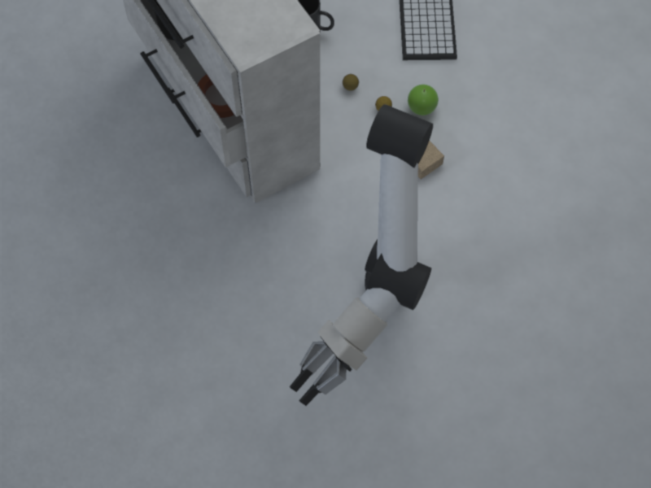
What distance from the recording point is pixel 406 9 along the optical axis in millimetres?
2750

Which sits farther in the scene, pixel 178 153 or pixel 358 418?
pixel 178 153

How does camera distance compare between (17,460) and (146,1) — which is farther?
(146,1)

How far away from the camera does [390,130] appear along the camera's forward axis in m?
1.800

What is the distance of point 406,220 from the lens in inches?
72.84

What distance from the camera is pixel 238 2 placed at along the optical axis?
214.7 centimetres

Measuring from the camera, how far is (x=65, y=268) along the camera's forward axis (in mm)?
2450

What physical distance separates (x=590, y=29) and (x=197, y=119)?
101.5 centimetres

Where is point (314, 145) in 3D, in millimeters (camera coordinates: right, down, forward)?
(-24, -214, 2459)

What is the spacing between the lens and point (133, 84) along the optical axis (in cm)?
266.7

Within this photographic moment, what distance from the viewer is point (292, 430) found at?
2.288m

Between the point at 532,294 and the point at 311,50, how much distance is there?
2.385ft

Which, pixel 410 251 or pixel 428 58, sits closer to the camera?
pixel 410 251

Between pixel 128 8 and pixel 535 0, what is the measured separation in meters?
1.004

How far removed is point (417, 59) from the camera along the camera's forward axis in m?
2.695

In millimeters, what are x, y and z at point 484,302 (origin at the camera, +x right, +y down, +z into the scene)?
(341, 125, 2417)

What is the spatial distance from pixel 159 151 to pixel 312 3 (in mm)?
515
